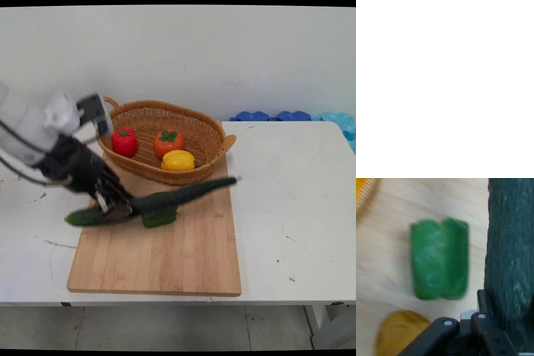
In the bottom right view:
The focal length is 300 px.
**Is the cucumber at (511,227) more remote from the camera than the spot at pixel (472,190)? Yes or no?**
No.

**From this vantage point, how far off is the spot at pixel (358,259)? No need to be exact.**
About 0.34 m.

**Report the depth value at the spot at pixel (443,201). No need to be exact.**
About 0.36 m.

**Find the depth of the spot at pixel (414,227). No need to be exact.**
About 0.29 m.

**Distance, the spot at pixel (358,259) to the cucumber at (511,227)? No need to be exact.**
About 0.21 m.

